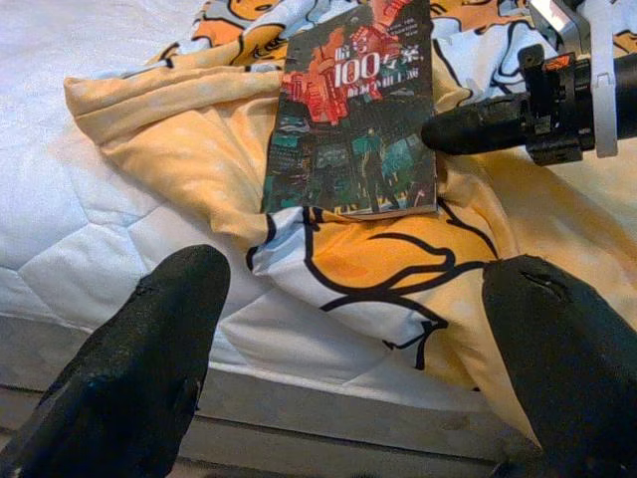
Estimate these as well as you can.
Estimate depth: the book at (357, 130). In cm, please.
33cm
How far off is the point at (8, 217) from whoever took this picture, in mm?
357mm
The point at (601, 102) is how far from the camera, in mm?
204mm
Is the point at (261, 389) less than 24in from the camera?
Yes
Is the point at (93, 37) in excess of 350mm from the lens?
Yes
